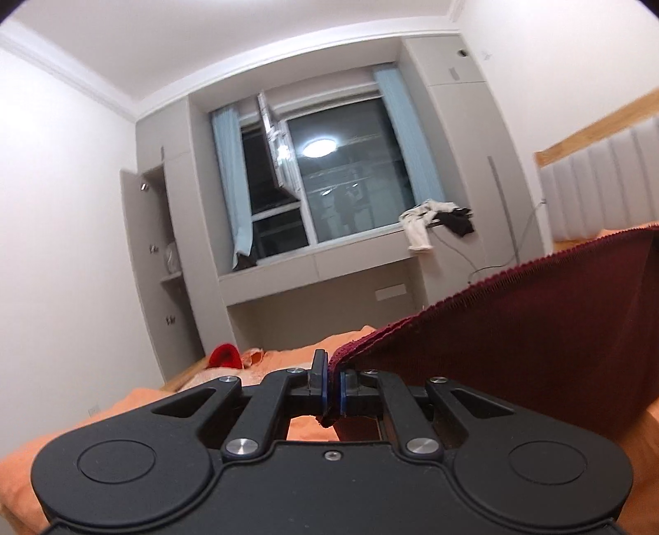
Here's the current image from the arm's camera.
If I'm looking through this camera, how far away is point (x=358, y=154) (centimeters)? 270.9 centimeters.
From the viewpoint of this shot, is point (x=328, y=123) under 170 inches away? Yes.
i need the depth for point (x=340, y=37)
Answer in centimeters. 182.7 centimeters.
